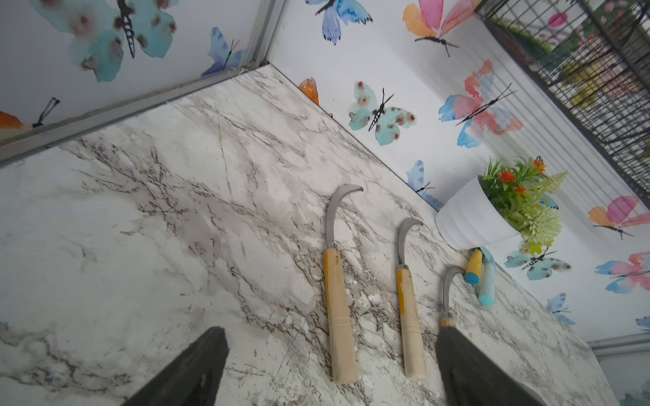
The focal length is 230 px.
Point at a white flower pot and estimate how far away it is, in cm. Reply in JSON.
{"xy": [470, 224], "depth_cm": 42.2}
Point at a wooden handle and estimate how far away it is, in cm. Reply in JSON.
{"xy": [341, 340], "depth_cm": 22.3}
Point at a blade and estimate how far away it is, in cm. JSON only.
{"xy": [348, 188], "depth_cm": 38.6}
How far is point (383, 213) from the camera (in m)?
0.40
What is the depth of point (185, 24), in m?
0.31
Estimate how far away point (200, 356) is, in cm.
7.5
